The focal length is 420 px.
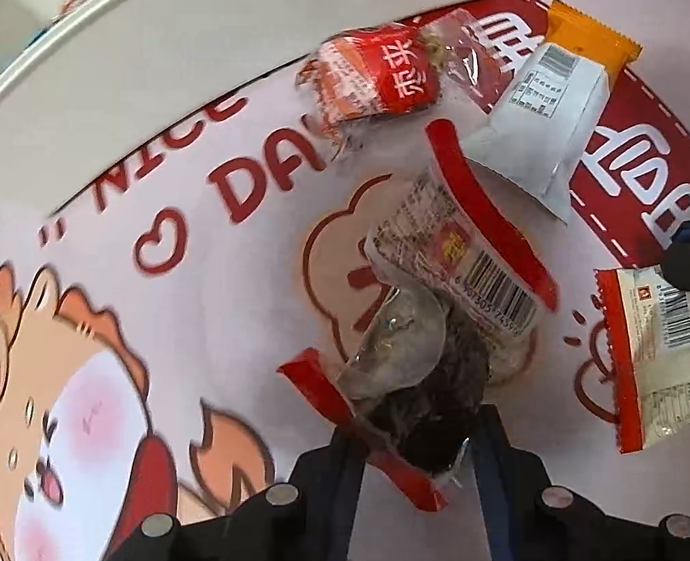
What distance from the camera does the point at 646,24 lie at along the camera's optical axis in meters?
0.17

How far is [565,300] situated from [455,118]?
0.291 ft

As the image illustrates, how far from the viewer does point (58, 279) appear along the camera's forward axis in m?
0.18

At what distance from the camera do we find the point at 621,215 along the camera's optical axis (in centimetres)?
14.2

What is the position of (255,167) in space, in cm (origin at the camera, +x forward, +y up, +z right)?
(17.2, 4.8, -3.9)

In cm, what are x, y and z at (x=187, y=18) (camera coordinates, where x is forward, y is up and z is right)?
(13.4, 10.4, -6.7)

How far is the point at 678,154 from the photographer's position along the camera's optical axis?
146mm

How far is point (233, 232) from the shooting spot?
16.4 centimetres

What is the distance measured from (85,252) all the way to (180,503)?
4.84 inches

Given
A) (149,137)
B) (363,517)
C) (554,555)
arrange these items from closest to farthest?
(554,555)
(363,517)
(149,137)

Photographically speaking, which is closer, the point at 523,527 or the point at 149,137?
the point at 523,527

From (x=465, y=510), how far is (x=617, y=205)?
0.437ft

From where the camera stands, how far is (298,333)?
0.15 metres

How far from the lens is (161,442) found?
14.4 centimetres

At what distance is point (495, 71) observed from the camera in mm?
171

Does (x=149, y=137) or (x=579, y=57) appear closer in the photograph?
(x=579, y=57)

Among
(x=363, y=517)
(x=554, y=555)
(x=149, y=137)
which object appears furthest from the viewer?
(x=149, y=137)

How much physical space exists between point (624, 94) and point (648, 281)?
105mm

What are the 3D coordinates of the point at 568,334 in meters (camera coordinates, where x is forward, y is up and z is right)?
(0.132, -0.019, 0.078)

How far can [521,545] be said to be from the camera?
0.06m

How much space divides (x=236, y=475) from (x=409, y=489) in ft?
0.21

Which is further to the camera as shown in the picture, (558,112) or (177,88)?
(177,88)

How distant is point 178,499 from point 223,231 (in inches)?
4.20
